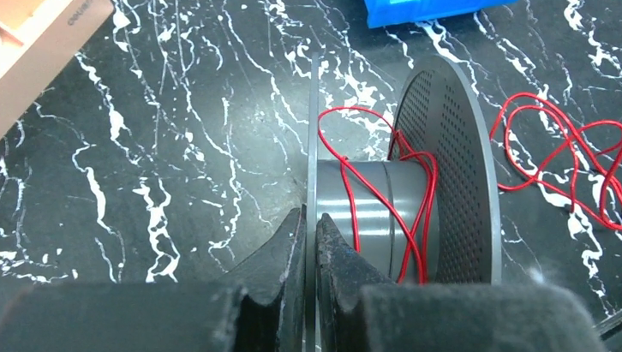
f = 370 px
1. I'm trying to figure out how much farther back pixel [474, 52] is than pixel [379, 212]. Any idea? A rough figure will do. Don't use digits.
nineteen centimetres
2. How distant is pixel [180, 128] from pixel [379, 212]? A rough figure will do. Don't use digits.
twenty-three centimetres
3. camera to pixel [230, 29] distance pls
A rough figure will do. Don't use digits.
thirty-seven centimetres
